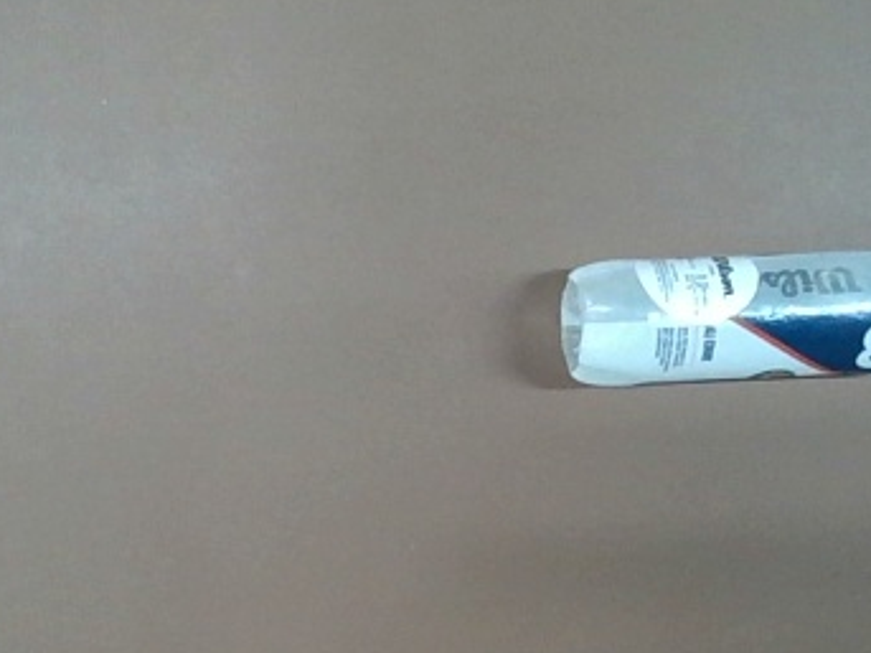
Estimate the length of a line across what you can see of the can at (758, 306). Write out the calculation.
Actual size ≈ 7.1 cm
Opposite edges: (756, 257), (761, 379)
Apparent size = √((761 − 756)² + (379 − 257)²) = 122 px
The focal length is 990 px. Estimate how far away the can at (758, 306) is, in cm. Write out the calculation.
Distance from the camera = focal length × actual size / apparent size = 990 × 7.1 / 122 = 57.6 cm
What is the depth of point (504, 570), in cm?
66.0
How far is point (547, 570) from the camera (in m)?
0.660
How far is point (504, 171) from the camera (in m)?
0.623
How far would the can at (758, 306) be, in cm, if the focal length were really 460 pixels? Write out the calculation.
Distance from the camera = focal length × actual size / apparent size = 460 × 7.1 / 122 = 26.8 cm
